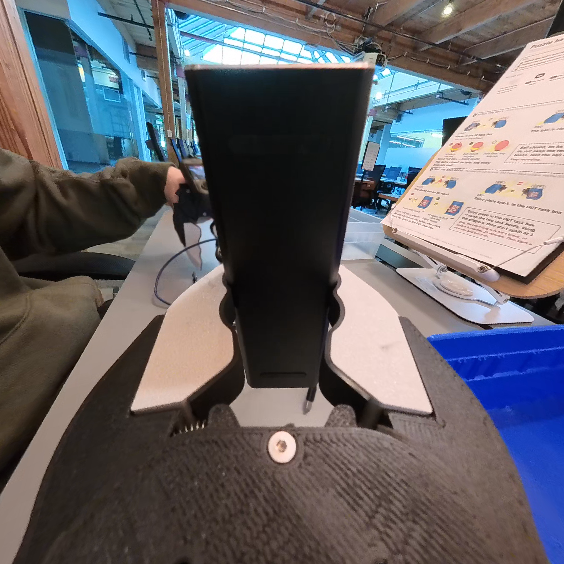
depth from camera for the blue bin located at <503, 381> 23.8 cm
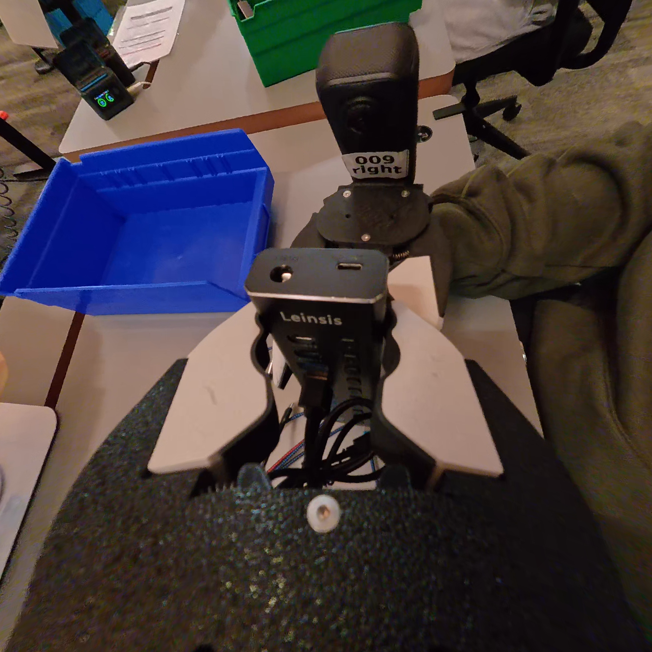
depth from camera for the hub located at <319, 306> 9.5 cm
